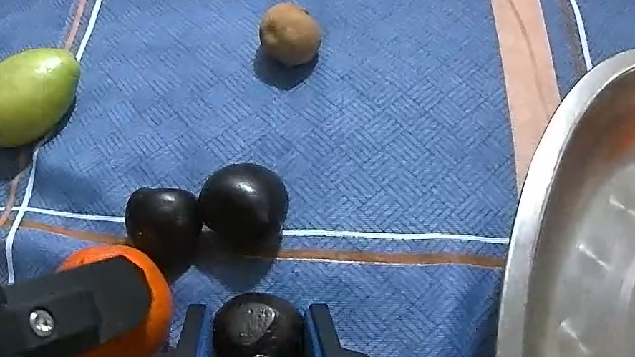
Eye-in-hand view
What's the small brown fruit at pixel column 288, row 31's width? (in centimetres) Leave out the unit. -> 2.4
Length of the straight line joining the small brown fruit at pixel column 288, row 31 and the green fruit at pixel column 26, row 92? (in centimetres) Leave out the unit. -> 10.7
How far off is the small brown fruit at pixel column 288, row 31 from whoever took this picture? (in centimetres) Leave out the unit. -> 15.3
